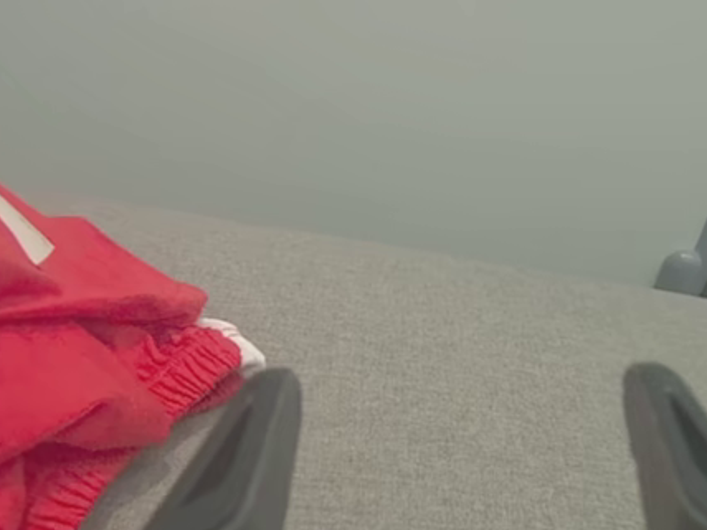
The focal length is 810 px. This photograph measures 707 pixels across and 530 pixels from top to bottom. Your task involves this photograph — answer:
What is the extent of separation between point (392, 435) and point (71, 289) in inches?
4.40

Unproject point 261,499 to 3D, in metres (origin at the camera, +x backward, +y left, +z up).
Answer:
(-0.086, 0.009, -0.024)

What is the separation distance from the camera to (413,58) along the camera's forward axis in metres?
0.672

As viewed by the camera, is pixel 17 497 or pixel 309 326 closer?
pixel 17 497

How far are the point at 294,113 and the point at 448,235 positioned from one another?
17.6 cm

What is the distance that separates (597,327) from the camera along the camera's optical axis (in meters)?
0.369

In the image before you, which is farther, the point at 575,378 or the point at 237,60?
the point at 237,60

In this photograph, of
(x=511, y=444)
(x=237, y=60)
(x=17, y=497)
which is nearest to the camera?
(x=17, y=497)

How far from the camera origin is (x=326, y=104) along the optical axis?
0.697 m

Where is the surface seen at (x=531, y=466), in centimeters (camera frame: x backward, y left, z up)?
(-27.4, -6.0, -6.9)

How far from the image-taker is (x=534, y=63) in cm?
66.7

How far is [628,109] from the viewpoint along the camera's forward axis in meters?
0.681

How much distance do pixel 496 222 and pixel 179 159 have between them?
0.932 feet

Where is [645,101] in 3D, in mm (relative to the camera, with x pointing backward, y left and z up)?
(-677, -249, 141)

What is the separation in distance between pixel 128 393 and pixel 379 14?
1.608ft

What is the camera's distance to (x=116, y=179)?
0.742 m

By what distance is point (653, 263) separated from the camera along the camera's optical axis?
0.760 meters

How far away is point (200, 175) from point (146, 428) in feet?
1.714

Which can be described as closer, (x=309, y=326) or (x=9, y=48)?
(x=309, y=326)

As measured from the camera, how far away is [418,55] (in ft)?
2.201

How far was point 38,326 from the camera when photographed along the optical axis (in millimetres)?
244

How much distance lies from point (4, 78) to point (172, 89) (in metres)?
0.133

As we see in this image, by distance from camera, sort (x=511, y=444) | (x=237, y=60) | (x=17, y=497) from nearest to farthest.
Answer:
(x=17, y=497) → (x=511, y=444) → (x=237, y=60)
